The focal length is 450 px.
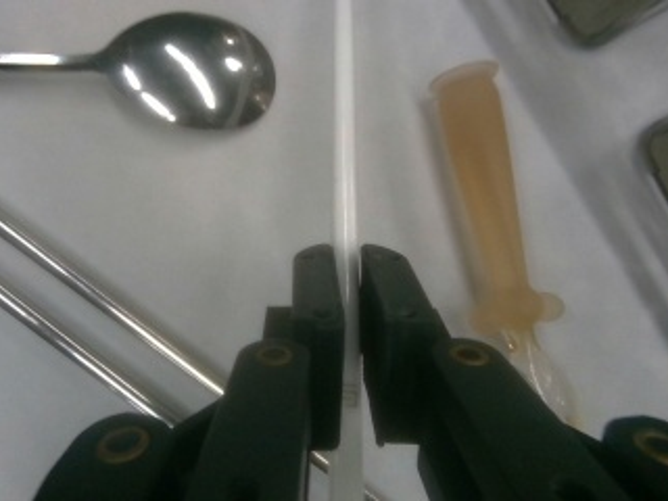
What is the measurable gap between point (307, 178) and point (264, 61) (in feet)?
0.13

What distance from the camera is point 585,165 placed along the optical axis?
15.5 centimetres

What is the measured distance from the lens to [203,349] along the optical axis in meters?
0.14

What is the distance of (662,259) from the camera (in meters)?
0.15

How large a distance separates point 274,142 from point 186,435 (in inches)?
4.15

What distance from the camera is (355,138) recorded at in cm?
14.9

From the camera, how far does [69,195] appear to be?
140 mm

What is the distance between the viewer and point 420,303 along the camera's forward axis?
0.08 metres

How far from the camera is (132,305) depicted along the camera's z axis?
14.0 cm

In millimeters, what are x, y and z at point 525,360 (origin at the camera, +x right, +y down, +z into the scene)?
(55, 32, 135)

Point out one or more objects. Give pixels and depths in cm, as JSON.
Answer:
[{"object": "spoon", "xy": [188, 69], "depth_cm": 13.9}, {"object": "white stick", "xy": [345, 157], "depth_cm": 14.7}, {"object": "translucent amber plastic handle", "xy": [485, 188], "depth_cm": 13.9}]

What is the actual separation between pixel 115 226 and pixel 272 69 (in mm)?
72

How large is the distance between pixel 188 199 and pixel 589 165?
13.2 cm

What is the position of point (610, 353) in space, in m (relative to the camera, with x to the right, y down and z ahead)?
(0.090, 0.034, 0.152)

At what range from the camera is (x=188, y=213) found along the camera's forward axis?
0.14m
